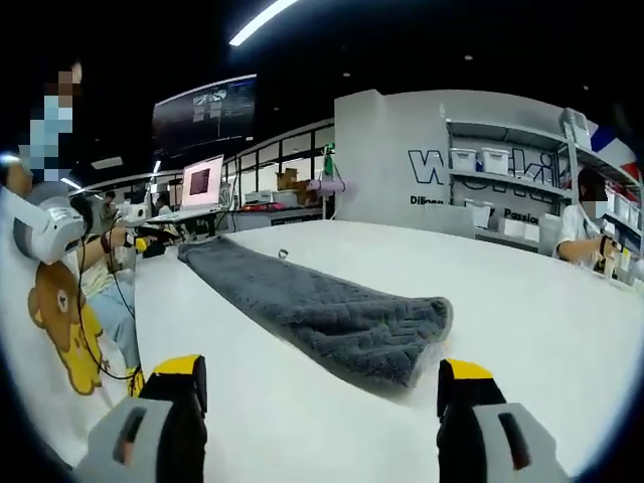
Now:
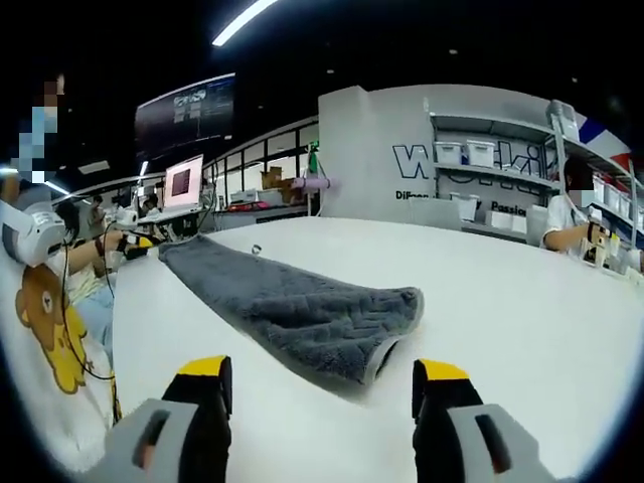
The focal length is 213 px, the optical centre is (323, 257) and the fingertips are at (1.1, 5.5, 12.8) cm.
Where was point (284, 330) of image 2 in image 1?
[327, 337]
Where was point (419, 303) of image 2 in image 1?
[448, 312]
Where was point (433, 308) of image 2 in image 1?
[458, 316]
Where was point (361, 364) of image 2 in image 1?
[408, 369]
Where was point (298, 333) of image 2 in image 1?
[342, 340]
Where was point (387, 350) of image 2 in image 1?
[427, 355]
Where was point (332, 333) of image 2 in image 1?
[374, 340]
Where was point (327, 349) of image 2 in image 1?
[375, 356]
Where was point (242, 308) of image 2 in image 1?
[283, 315]
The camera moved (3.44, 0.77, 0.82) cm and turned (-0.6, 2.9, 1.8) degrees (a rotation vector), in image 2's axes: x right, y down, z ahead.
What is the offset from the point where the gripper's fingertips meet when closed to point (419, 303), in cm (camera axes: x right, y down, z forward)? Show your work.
Match in image 1: (448, 312)
Lens distortion: too large to triangulate
Depth by eye ≈ 21.5 cm
Right of the camera ≈ 10.6 cm
Down from the camera ≈ 5.0 cm
Offset = (right, down, depth) − fingertips = (10.6, 5.0, 21.5) − (1.1, 5.5, 12.8) = (9.5, -0.5, 8.7) cm
Between the fingers? no
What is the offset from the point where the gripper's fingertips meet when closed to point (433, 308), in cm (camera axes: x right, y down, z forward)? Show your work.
Match in image 1: (458, 316)
Lens distortion: too large to triangulate
Depth by eye ≈ 25.3 cm
Right of the camera ≈ 14.7 cm
Down from the camera ≈ 6.8 cm
Offset = (right, down, depth) − fingertips = (14.7, 6.8, 25.3) − (1.1, 5.5, 12.8) = (13.6, 1.3, 12.5) cm
Between the fingers? no
